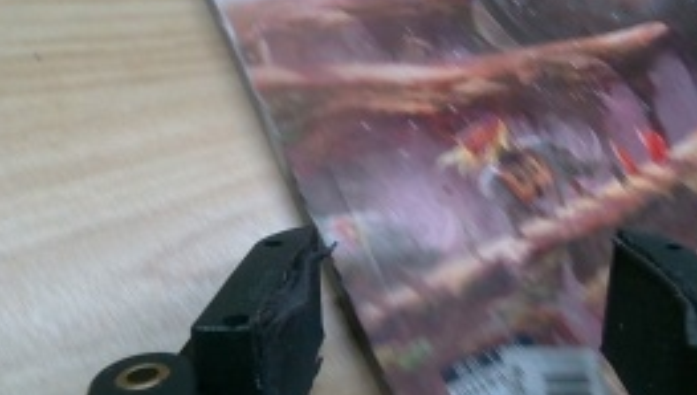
Of the surface at (576,192) and the surface at (568,38), the one sitting further away is the surface at (568,38).
The scene depth at the surface at (314,218) is 11.9 centimetres.
As for the surface at (335,157) and the surface at (364,383), the farther away is the surface at (335,157).
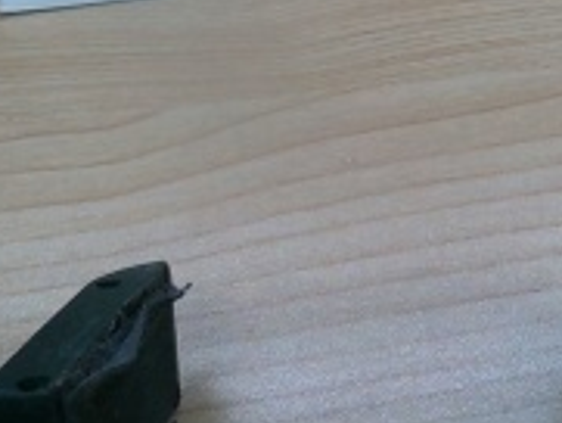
Of the surface at (305,200) and the surface at (557,353), the one sitting further away is the surface at (305,200).
The scene depth at the surface at (41,7) is 16.8 centimetres.
As for the surface at (212,340) and the surface at (163,129), the farther away is the surface at (163,129).
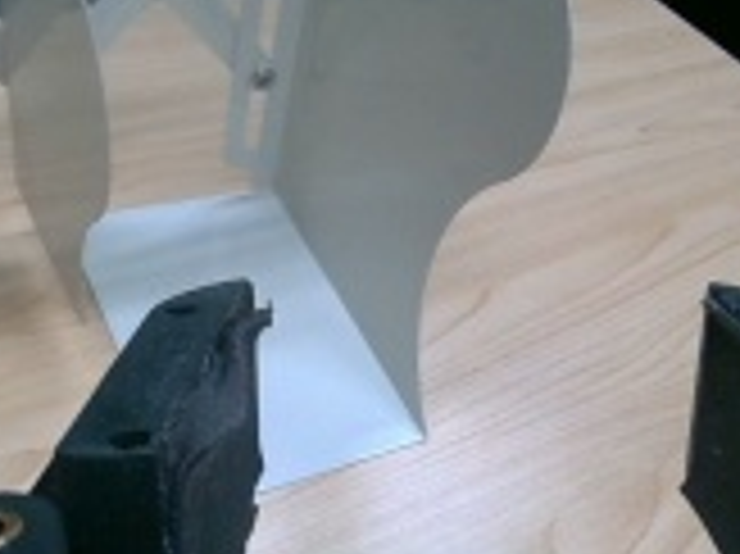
Of the surface at (124,542) and the surface at (665,297), the one sitting further away is the surface at (665,297).
The scene depth at the surface at (465,474) is 32.9 centimetres.
As for the surface at (410,197) and the surface at (301,138), the farther away is the surface at (301,138).
